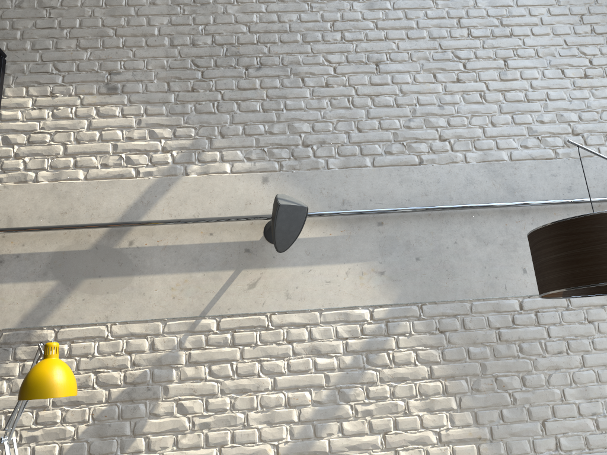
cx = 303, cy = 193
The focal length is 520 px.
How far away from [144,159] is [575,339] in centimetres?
255

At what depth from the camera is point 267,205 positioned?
2.93 metres

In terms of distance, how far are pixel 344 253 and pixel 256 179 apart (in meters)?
0.65

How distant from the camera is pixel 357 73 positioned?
3.22 m

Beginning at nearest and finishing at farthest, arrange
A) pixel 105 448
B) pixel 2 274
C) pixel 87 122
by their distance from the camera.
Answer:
pixel 105 448
pixel 2 274
pixel 87 122

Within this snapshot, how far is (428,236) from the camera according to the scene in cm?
292

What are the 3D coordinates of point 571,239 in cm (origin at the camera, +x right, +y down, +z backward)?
(104, 18, -203)

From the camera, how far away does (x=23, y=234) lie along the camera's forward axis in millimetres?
2808

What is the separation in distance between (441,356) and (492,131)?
135 cm

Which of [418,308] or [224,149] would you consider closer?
[418,308]

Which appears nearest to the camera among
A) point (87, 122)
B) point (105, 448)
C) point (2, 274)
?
point (105, 448)

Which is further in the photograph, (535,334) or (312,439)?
(535,334)

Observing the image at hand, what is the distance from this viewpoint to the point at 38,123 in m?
3.01

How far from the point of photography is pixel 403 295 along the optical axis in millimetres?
2812

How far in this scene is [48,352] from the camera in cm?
199

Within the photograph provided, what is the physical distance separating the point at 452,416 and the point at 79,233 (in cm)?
216

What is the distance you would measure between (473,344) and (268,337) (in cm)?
108

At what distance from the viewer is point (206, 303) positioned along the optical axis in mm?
2746

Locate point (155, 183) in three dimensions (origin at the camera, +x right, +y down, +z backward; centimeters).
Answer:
(-83, -6, -293)

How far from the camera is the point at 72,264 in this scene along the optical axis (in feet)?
9.10

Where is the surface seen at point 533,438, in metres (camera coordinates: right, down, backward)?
(1.15, 1.23, -2.63)

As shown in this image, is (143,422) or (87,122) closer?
(143,422)

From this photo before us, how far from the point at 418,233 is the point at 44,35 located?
2.53 m
